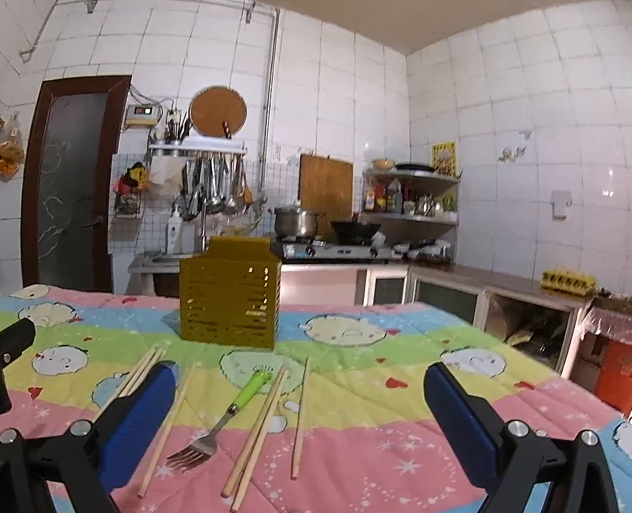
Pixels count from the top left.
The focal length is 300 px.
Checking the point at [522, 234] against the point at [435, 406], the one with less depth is the point at [435, 406].
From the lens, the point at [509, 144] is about 1.67 m away.
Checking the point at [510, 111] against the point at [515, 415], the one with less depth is the point at [515, 415].
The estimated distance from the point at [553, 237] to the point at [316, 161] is 1.68 m.
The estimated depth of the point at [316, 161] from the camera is 2.05 m.
